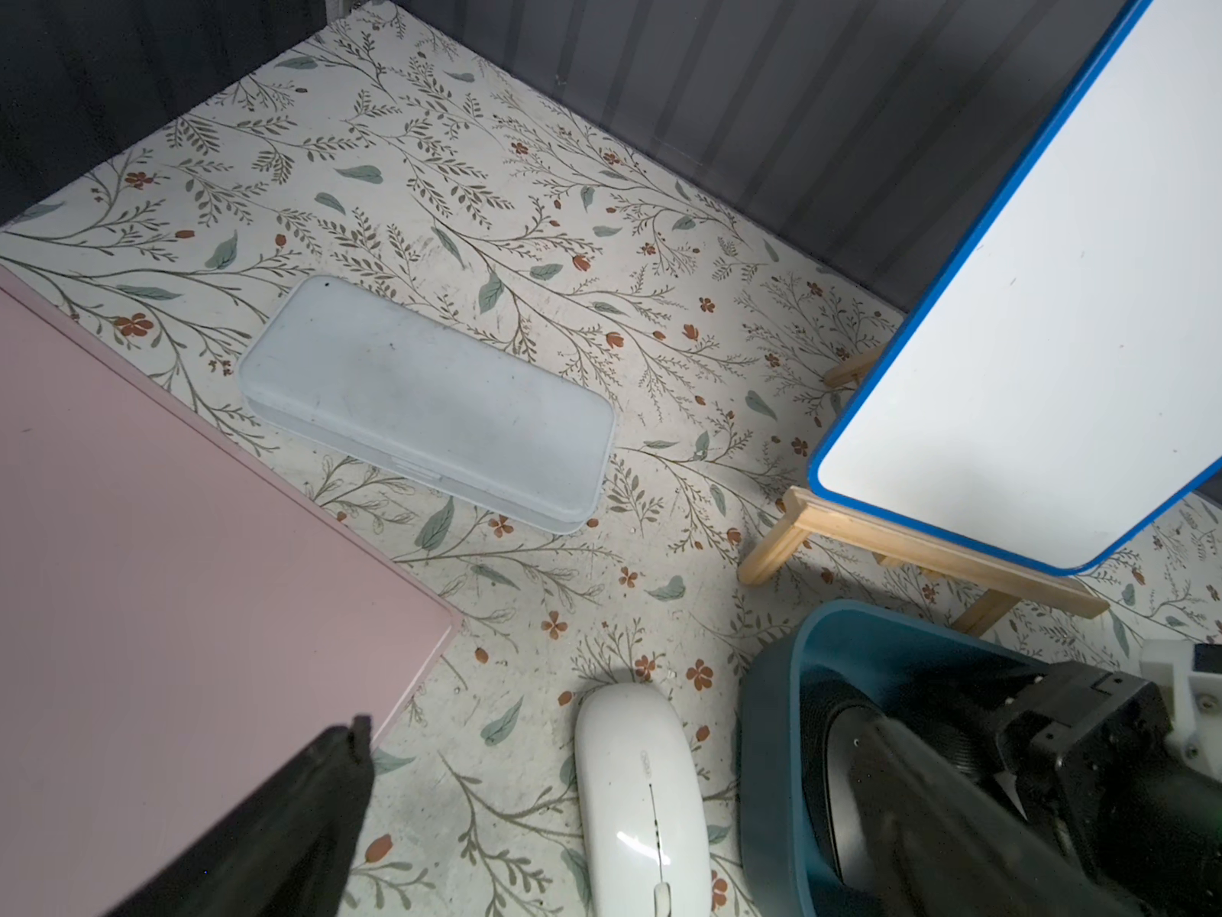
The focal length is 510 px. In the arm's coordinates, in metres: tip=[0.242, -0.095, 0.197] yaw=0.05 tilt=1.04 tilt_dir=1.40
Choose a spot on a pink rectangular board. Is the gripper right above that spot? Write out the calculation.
Pink rectangular board: pixel (134, 619)
Going straight down, the gripper lands at: (468, 767)
Gap right in the image ≈ -0.152 m
Gap up in the image ≈ 0.054 m
Image right, in the arm's axes = (cos(yaw), sin(yaw)) = (cos(0.05), sin(0.05)) = (0.999, 0.050)
Image up, in the arm's axes = (-sin(yaw), cos(yaw)) = (-0.050, 0.999)
Move = gap right × image right + gap up × image up = -0.152 × (0.999, 0.050) + 0.054 × (-0.050, 0.999) = (-0.155, 0.046) m
New position = tip + move = (0.242, -0.095) + (-0.155, 0.046) = (0.087, -0.049) m
Distance to move = √((-0.155)² + 0.046²) = 0.162 m
Lined up (within 0.02 m)? 0.162 ≥ 0.02, so no
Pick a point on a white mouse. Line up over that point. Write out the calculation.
White mouse: pixel (643, 819)
Going straight down, the gripper lands at: (468, 767)
Gap right in the image ≈ 0.077 m
Gap up in the image ≈ -0.020 m
Image right, in the arm's axes = (cos(yaw), sin(yaw)) = (cos(0.05), sin(0.05)) = (0.999, 0.050)
Image up, in the arm's axes = (-sin(yaw), cos(yaw)) = (-0.050, 0.999)
Move = gap right × image right + gap up × image up = 0.077 × (0.999, 0.050) + (-0.020) × (-0.050, 0.999) = (0.078, -0.016) m
New position = tip + move = (0.242, -0.095) + (0.078, -0.016) = (0.320, -0.111) m
Distance to move = √(0.078² + (-0.016)²) = 0.080 m
Lined up before the move (within 0.02 m)? 0.080 ≥ 0.02, so no
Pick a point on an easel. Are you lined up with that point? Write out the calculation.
Easel: pixel (898, 545)
Going straight down, the gripper lands at: (468, 767)
Gap right in the image ≈ 0.213 m
Gap up in the image ≈ 0.101 m
Image right, in the arm's axes = (cos(yaw), sin(yaw)) = (cos(0.05), sin(0.05)) = (0.999, 0.050)
Image up, in the arm's axes = (-sin(yaw), cos(yaw)) = (-0.050, 0.999)
Move = gap right × image right + gap up × image up = 0.213 × (0.999, 0.050) + 0.101 × (-0.050, 0.999) = (0.208, 0.112) m
New position = tip + move = (0.242, -0.095) + (0.208, 0.112) = (0.450, 0.017) m
Distance to move = √(0.208² + 0.112²) = 0.236 m
Lined up (within 0.02 m)? 0.236 ≥ 0.02, so no
